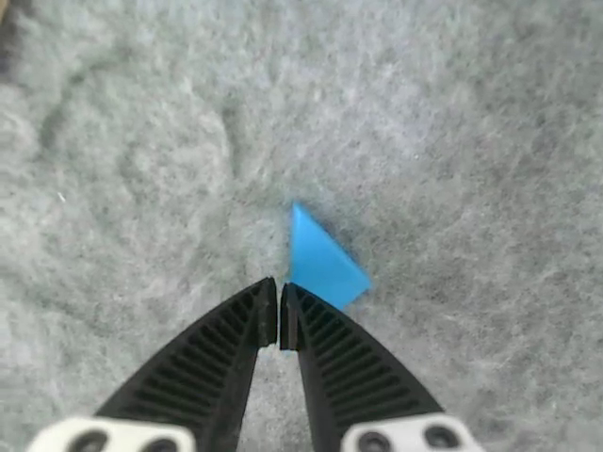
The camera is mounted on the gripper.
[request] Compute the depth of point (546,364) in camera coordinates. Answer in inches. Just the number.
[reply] 6.0
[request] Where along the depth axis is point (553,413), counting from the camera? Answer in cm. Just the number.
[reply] 15.9
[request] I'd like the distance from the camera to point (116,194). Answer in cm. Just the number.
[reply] 12.2
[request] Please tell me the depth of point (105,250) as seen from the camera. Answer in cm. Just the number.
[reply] 12.7
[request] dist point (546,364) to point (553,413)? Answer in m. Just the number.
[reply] 0.022
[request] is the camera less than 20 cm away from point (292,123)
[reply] yes
